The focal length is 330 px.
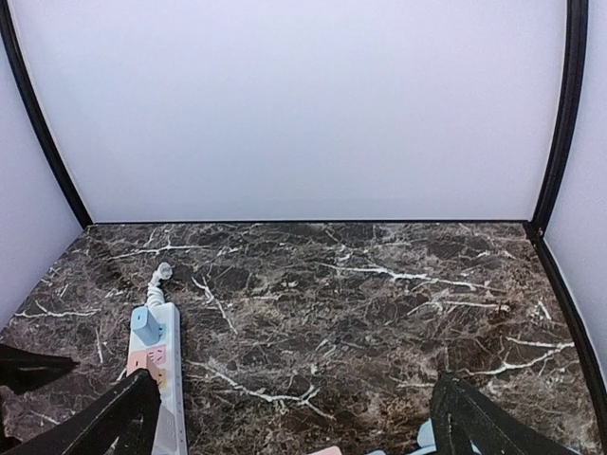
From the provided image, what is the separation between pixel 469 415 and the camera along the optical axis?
6.9cm

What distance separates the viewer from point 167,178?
0.712 meters

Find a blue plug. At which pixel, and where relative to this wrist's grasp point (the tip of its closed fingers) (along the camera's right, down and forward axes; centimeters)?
(147, 325), offset (-20.8, 8.5, 32.0)

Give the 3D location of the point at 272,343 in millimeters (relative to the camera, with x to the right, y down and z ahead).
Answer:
(-32, 166, 448)

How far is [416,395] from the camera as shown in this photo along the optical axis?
1.137 feet

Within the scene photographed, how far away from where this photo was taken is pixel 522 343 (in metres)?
0.363

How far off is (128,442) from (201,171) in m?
0.652

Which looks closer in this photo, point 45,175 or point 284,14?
point 284,14

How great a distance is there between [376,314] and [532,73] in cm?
49.8

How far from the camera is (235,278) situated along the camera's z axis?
1.867ft

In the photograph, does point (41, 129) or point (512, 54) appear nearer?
point (512, 54)

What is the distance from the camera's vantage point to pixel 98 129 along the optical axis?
0.662 meters

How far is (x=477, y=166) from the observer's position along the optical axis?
1.812 feet

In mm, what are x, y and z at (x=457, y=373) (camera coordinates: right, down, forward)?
(211, 187, 358)

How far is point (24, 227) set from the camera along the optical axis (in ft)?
2.124

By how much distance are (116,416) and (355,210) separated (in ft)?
2.075

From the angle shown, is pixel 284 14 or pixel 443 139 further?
pixel 443 139

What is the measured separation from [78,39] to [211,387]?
741 mm
